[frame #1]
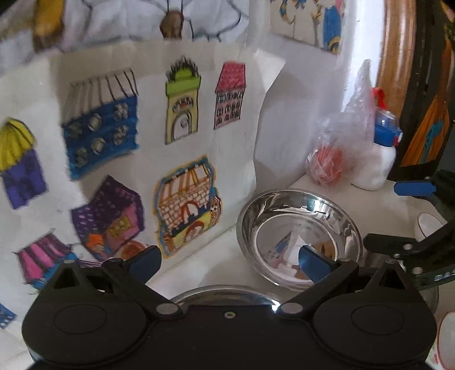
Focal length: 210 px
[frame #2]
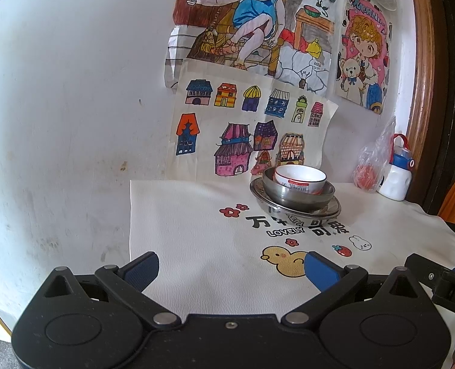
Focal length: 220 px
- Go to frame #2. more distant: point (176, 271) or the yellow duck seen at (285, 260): yellow duck seen at (285, 260)
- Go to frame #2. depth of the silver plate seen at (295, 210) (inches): 13.0
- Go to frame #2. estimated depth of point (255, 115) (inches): 17.5
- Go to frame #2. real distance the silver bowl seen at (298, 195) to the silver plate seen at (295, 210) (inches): 0.9
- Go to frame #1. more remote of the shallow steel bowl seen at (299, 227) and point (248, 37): shallow steel bowl seen at (299, 227)
